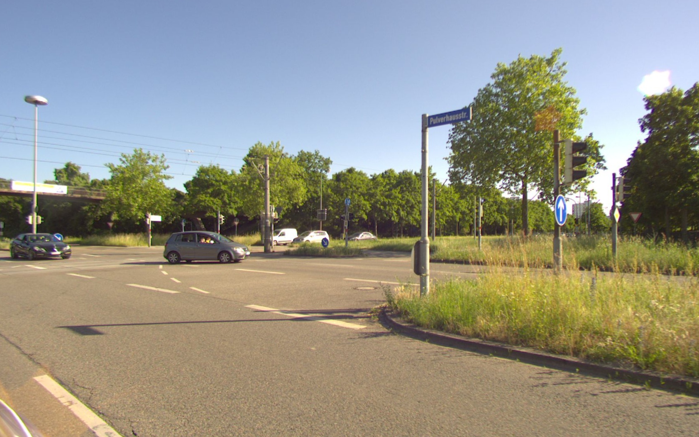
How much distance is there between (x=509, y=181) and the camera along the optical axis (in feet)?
107

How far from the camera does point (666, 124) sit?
3019 centimetres

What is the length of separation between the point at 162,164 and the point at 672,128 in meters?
48.9

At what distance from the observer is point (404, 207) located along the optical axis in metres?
73.2

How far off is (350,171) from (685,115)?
2045 inches

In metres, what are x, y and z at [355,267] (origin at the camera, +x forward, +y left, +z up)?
(17.38, -0.27, -2.01)

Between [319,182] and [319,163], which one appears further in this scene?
[319,163]

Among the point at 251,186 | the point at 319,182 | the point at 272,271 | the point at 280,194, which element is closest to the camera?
the point at 272,271

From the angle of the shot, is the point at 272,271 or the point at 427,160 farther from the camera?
the point at 272,271

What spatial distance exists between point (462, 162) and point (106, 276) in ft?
77.2

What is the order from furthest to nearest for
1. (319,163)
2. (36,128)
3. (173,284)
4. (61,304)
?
(319,163), (36,128), (173,284), (61,304)

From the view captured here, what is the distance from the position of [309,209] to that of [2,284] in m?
55.3

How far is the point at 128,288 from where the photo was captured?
38.2 ft

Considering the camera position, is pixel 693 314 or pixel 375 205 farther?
pixel 375 205

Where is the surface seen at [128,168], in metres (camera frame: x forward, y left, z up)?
(47.37, 25.03, 5.53)

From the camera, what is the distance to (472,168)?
32.0m

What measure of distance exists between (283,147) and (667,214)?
4177 cm

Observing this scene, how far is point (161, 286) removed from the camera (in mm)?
11951

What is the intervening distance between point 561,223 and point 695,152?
2820 centimetres

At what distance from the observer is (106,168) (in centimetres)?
4636

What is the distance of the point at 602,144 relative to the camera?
27836mm

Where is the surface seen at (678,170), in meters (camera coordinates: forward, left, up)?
(29.37, -23.56, 3.33)

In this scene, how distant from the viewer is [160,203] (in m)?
50.6
